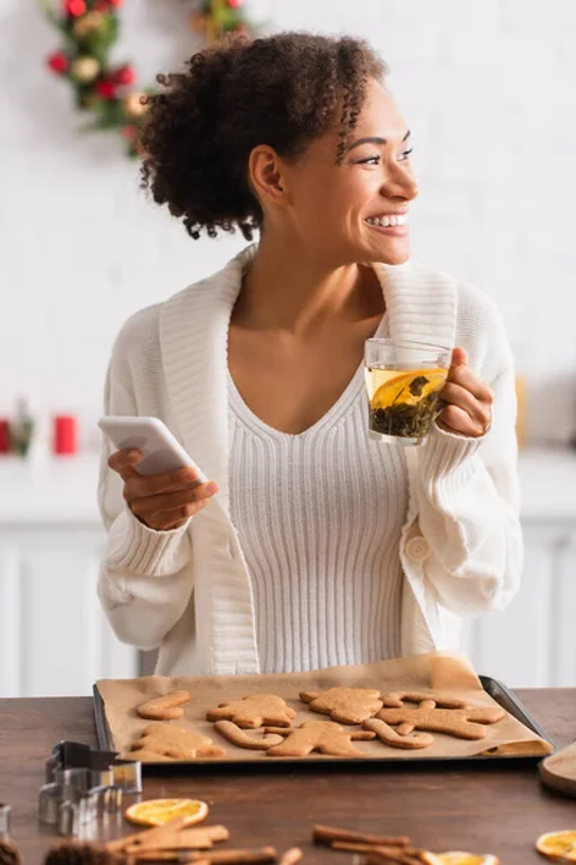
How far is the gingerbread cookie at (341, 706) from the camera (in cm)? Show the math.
Edges: (299, 698), (383, 703)
Real span ≈ 7.5 cm
Apparent span = √((383 - 299)² + (703 - 698)²) = 84 px
Focal length ≈ 2100 px
Depth = focal length · real span / apparent span = 2100 · 7.5 / 84 = 187.5 cm
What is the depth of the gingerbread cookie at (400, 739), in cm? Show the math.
Edges: (362, 724), (428, 746)
Real span ≈ 6.1 cm
Apparent span = √((428 - 362)² + (746 - 724)²) = 70 px
Depth = focal length · real span / apparent span = 2100 · 6.1 / 70 = 183.0 cm
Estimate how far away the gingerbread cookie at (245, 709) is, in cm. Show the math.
Edges: (205, 715), (295, 711)
Real span ≈ 8.0 cm
Apparent span = √((295 - 205)² + (715 - 711)²) = 90 px
Depth = focal length · real span / apparent span = 2100 · 8.0 / 90 = 186.7 cm
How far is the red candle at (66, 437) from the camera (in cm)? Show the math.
Edges: (65, 414), (65, 456)
Real span ≈ 7.2 cm
Apparent span = 456 - 414 = 42 px
Depth = focal length · real span / apparent span = 2100 · 7.2 / 42 = 360.0 cm
